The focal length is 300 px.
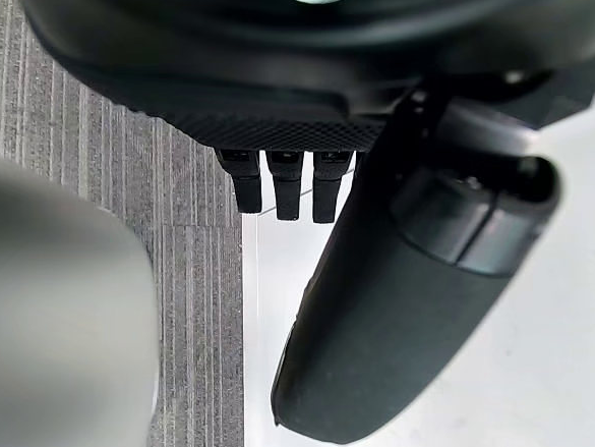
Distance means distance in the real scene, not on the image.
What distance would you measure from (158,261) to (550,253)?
55.8 centimetres

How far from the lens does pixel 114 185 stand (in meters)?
0.542

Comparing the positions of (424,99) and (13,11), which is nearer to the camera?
(424,99)

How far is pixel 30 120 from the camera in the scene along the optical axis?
505 mm

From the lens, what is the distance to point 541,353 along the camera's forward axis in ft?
0.492

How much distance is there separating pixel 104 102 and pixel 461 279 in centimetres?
66.7

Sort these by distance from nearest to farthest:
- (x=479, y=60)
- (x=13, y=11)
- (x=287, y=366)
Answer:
(x=479, y=60)
(x=287, y=366)
(x=13, y=11)

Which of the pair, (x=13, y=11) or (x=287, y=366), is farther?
(x=13, y=11)

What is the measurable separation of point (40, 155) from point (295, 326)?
62.3 centimetres

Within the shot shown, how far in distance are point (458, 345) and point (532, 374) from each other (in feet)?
0.500

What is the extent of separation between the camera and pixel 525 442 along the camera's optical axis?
152 millimetres

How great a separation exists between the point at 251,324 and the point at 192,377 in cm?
14.5

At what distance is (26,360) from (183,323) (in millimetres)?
488

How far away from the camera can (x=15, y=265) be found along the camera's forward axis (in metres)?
0.130

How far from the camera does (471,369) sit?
18.2cm

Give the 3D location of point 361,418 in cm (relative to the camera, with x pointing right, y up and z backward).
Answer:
(1.4, -4.2, -6.2)

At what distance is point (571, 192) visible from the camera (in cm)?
14.5

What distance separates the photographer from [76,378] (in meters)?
0.136

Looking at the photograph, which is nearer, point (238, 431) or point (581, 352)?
point (581, 352)

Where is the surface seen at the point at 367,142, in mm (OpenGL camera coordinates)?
(19, 21, -81)

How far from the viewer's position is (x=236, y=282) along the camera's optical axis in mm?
612

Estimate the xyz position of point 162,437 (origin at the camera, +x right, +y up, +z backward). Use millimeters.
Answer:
(-237, -376, -516)

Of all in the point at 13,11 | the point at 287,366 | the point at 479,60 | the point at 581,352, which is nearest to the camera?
the point at 479,60
